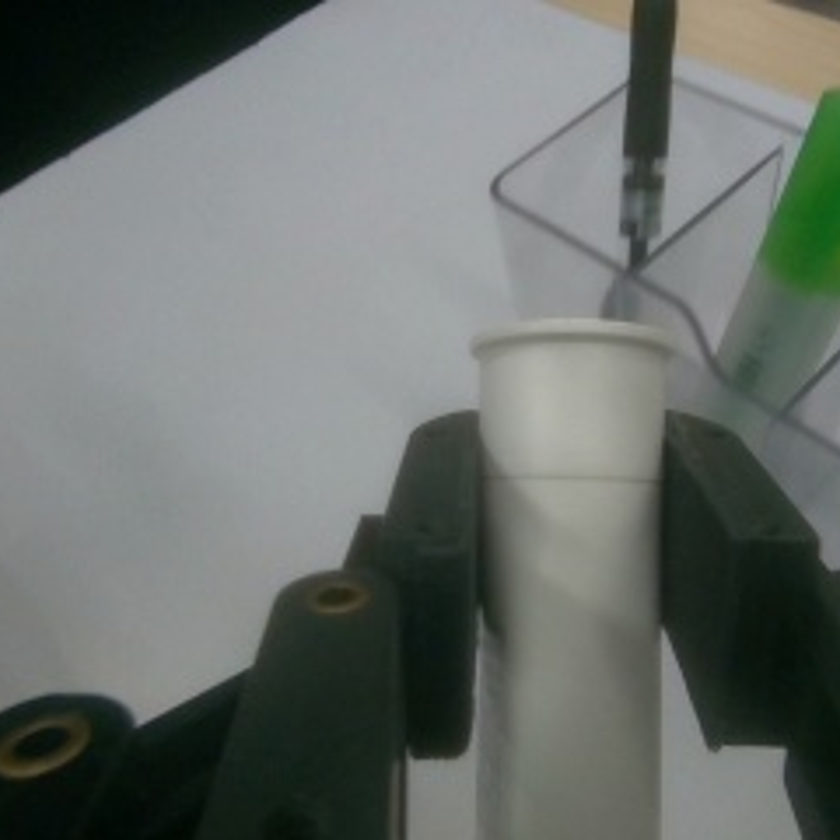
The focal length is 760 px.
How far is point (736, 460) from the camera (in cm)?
8.2
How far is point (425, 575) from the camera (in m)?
0.07
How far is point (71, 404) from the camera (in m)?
0.30
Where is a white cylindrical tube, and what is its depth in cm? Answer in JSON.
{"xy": [572, 579], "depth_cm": 7.6}
